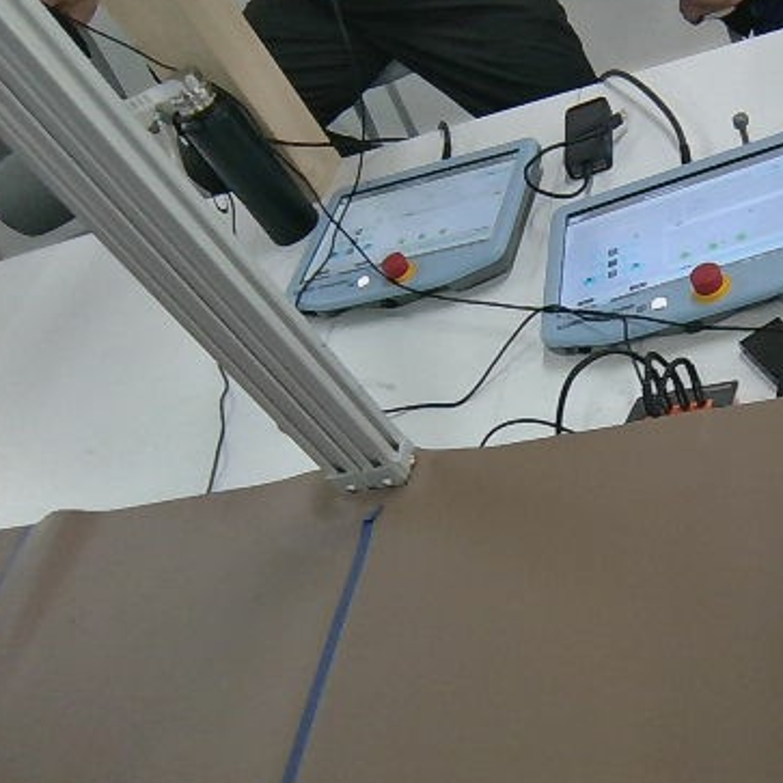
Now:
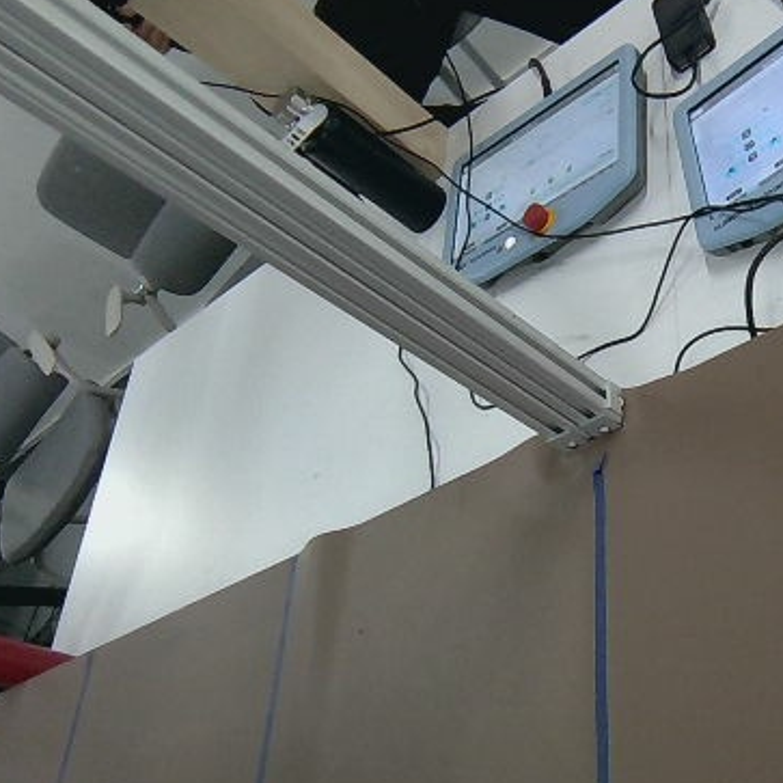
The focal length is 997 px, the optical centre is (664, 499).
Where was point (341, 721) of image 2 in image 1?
[16, 711]
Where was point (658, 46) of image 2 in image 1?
[560, 149]
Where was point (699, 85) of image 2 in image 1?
[586, 195]
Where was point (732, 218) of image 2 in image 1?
[576, 323]
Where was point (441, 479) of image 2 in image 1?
[214, 488]
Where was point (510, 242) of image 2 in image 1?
[363, 281]
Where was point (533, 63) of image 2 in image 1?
[442, 126]
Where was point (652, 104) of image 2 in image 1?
[539, 199]
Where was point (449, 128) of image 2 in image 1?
[343, 158]
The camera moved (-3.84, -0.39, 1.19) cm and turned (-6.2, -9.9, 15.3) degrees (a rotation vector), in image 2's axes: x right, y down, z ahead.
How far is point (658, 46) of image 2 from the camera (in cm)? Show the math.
In image 1: (560, 149)
Lens distortion: small
Without the rotation = (560, 149) rotated by (6.2, 9.9, -15.3) degrees = (624, 47)
Parallax in x = 624 - 658 = -34 px
Pixels from centre = 624 - 664 = -40 px
Depth = (focal length * move right - pixels from centre * move ahead) / parallax = (997 * (-3.84) - (-40) * 1.19) / (-34) = (-3828.48 - (-47.6)) / (-34) = -3780.88 / (-34) = 111.2 cm
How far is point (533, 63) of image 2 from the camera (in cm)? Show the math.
In image 1: (442, 126)
Lens distortion: small
Without the rotation = (442, 126) rotated by (6.2, 9.9, -15.3) degrees = (505, 64)
Parallax in x = 505 - 533 = -28 px
Pixels from centre = 505 - 664 = -159 px
Depth = (focal length * move right - pixels from centre * move ahead) / parallax = (997 * (-3.84) - (-159) * 1.19) / (-28) = (-3828.48 - (-189.21)) / (-28) = -3639.27 / (-28) = 130.0 cm
